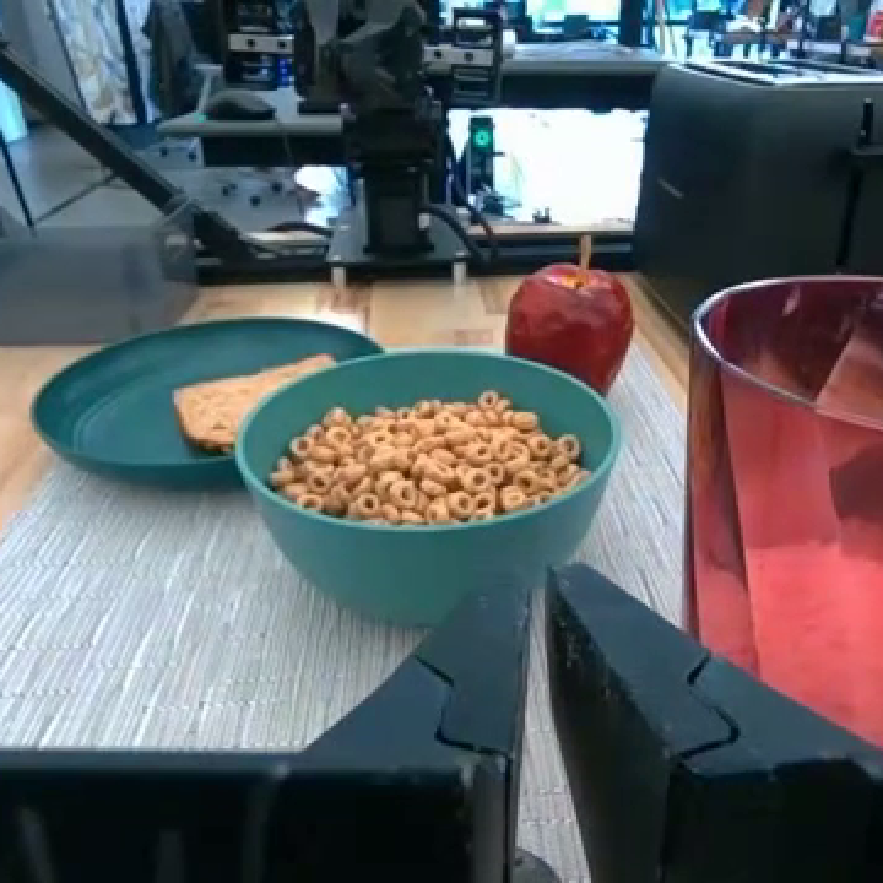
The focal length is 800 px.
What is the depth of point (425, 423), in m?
0.35
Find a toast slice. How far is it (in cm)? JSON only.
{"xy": [214, 403], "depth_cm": 45.9}
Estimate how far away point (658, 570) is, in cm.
35.2
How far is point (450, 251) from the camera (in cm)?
71.4
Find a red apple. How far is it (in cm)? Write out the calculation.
Position in the image: (567, 317)
Edge pixels: (516, 296), (629, 344)
Span in the image = sqrt((629 - 516)^2 + (344 - 296)^2) = 123 px
True span: about 7.0 cm
Depth = focal length * true span / span in the image = 800 * 7.0 / 123 = 45.5 cm
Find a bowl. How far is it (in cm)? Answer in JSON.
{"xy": [401, 572], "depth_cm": 26.7}
